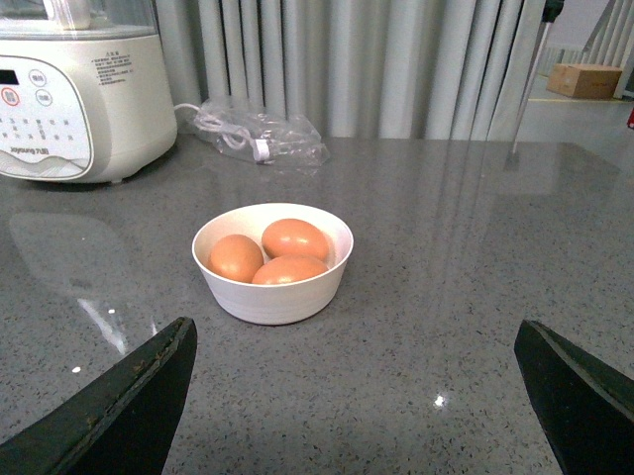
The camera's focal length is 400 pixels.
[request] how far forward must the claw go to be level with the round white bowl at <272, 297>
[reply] Approx. 0.127 metres.
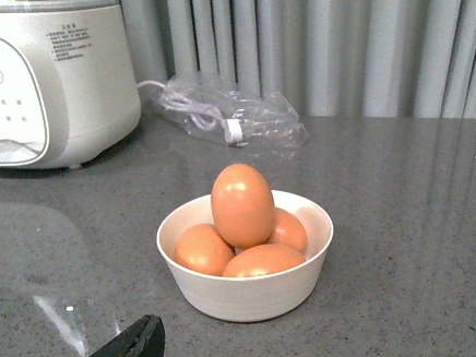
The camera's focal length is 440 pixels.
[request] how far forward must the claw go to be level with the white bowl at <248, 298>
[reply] Approx. 0.132 metres.
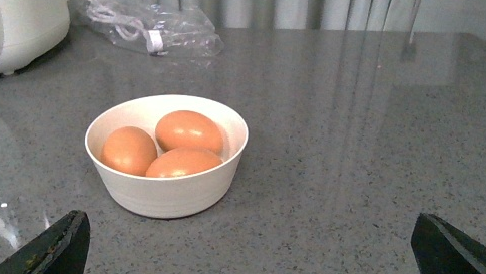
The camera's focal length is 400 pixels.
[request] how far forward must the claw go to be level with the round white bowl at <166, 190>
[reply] Approx. 0.128 metres.
